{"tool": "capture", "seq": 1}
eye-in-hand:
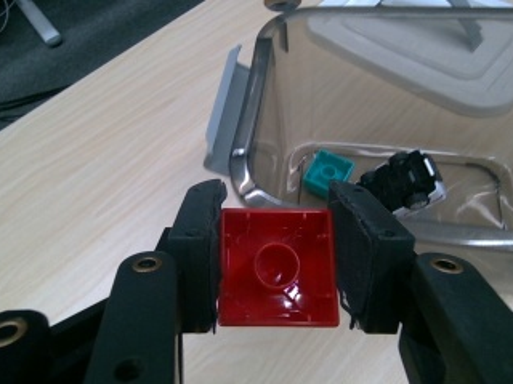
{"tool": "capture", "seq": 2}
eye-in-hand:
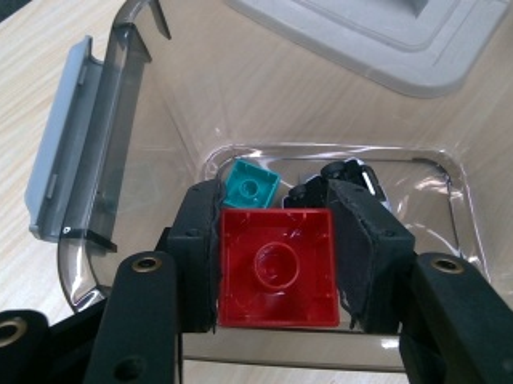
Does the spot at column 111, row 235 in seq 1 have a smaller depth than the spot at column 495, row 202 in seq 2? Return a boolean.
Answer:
false
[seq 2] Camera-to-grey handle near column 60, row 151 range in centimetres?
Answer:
12.9
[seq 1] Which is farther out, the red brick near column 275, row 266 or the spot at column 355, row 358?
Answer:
spot at column 355, row 358
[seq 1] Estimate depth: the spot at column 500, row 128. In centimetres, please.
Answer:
33.2
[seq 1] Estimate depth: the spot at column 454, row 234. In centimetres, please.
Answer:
15.4
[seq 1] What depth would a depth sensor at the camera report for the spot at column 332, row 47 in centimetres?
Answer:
25.5
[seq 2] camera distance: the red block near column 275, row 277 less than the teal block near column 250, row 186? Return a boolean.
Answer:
true
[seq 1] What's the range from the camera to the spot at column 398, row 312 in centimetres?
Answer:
8.0
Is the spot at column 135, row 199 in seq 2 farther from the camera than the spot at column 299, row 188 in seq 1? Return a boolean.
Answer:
false
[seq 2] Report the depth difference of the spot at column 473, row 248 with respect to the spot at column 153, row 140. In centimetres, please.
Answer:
6.7
